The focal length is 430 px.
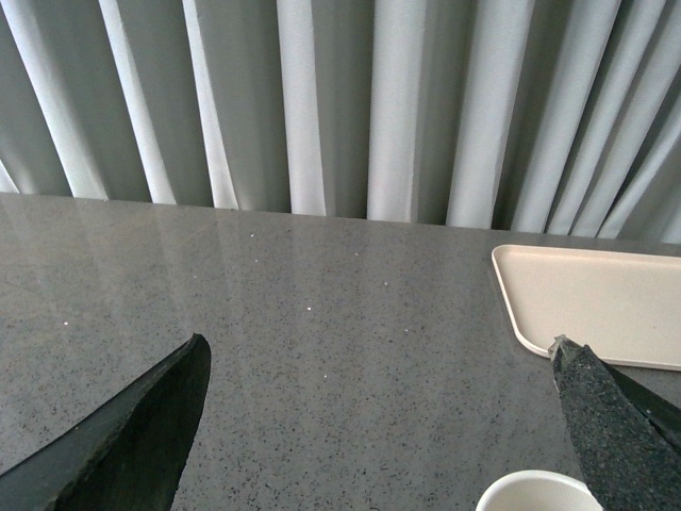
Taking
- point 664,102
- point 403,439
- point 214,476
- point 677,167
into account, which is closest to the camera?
point 214,476

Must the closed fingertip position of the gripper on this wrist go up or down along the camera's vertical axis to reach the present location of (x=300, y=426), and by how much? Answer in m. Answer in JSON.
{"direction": "down", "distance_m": 0.117}

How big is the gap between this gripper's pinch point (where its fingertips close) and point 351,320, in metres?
0.38

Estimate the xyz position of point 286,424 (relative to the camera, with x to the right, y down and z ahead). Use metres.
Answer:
(-0.045, 0.138, 0.359)

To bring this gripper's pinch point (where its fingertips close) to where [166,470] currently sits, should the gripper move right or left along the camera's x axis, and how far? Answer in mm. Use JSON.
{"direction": "left", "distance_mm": 42}

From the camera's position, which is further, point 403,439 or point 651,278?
point 651,278

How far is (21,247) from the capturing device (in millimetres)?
620

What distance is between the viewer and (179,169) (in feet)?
2.34

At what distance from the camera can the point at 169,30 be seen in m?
0.60

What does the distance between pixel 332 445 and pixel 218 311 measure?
219mm

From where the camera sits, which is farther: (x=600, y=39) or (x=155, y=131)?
(x=155, y=131)

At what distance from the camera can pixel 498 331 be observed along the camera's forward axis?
0.46 m

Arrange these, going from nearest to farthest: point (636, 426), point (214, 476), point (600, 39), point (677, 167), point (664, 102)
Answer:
point (636, 426), point (214, 476), point (600, 39), point (664, 102), point (677, 167)

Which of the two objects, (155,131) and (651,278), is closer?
(651,278)

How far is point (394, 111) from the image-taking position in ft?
1.93

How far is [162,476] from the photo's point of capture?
0.260 feet

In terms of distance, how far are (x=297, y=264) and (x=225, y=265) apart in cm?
9.8

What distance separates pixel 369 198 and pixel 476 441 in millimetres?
428

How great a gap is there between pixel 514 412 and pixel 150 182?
0.65m

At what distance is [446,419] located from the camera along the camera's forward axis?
364mm

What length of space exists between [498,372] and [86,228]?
63.6 centimetres

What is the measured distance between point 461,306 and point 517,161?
0.28 metres

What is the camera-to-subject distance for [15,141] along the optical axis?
72.3 cm

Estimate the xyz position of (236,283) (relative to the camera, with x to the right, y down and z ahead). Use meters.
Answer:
(-0.130, 0.028, 0.539)

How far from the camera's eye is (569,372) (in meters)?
0.09

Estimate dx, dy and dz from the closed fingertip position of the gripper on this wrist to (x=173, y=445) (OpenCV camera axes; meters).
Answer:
(-0.041, 0.015, -0.019)

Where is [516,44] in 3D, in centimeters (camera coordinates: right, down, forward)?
(21.6, -26.5, 51.3)
